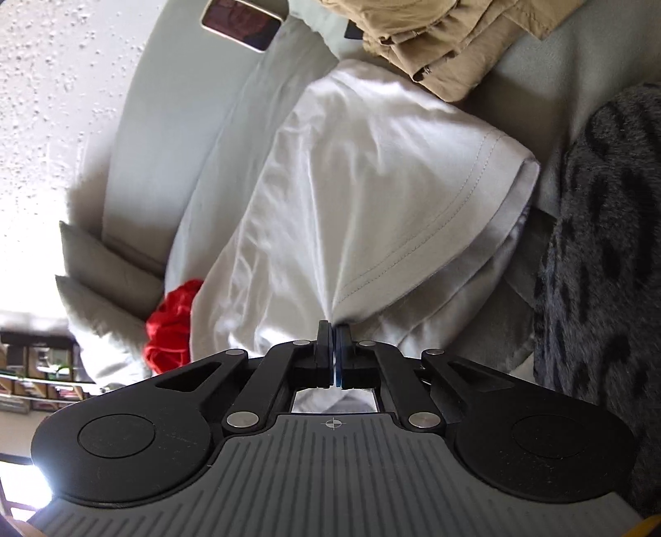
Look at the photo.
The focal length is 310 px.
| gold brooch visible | No |
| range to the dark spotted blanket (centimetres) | 5.8 |
